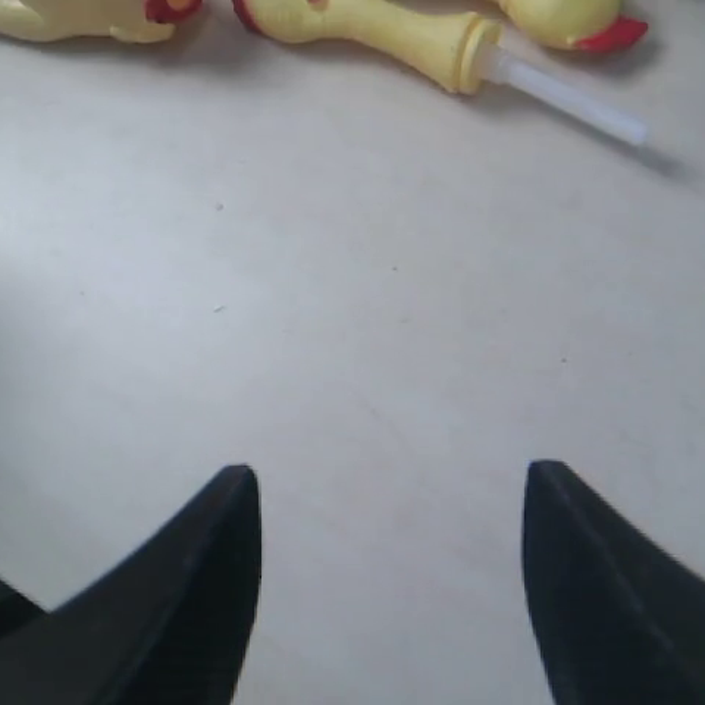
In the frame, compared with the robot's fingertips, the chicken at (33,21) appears higher.
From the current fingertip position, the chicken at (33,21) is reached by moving 8.2 in to the left, 3.4 in up and 14.5 in forward.
